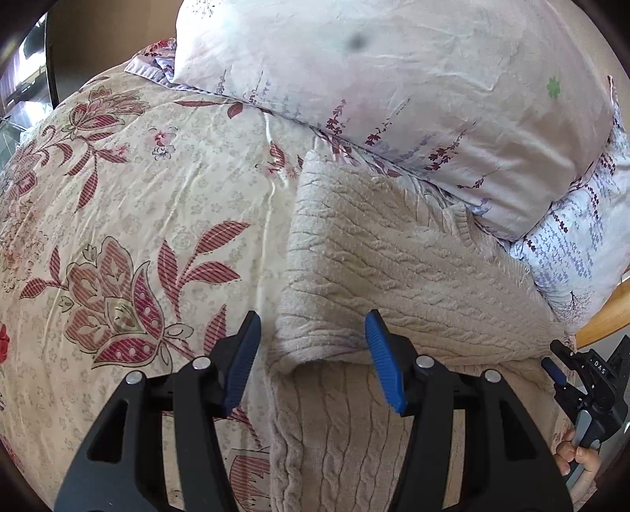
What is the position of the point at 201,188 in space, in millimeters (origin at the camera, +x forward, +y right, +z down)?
(151, -78, -48)

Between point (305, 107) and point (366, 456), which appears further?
point (305, 107)

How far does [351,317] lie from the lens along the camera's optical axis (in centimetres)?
12.4

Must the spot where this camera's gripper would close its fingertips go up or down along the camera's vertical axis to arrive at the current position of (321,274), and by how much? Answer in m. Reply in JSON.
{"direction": "up", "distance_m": 0.026}

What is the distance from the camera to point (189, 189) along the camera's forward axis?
0.148 meters

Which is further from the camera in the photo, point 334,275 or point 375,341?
point 334,275

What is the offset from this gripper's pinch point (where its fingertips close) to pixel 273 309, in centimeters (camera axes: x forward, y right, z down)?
(0.3, -2.3, -0.5)

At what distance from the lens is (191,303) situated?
120 mm

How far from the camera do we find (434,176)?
0.227 metres

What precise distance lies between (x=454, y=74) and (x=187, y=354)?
0.259 meters

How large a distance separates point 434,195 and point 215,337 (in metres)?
0.262

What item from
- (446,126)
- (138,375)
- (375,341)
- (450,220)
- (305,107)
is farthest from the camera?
(450,220)

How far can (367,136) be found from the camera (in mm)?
201

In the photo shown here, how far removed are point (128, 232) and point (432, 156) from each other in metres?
0.256

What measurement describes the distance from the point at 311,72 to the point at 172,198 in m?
0.143

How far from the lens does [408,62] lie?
0.412ft

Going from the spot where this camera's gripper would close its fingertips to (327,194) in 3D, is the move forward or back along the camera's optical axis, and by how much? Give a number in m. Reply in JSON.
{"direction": "forward", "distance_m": 0.022}

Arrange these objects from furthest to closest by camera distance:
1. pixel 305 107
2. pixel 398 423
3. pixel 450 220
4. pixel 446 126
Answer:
1. pixel 450 220
2. pixel 305 107
3. pixel 446 126
4. pixel 398 423

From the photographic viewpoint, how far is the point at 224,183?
0.158 m

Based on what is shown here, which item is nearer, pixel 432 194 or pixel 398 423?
pixel 398 423

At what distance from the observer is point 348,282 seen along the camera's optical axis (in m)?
0.133

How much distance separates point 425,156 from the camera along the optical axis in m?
0.200

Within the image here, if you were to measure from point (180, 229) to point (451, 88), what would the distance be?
0.731ft

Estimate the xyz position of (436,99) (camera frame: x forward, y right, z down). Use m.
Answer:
(0.143, 0.098, -0.125)

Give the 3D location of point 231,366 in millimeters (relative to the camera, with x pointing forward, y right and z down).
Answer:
(74, -28, 38)

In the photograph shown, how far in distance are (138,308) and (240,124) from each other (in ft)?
0.568

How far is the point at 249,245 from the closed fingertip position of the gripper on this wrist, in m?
0.059
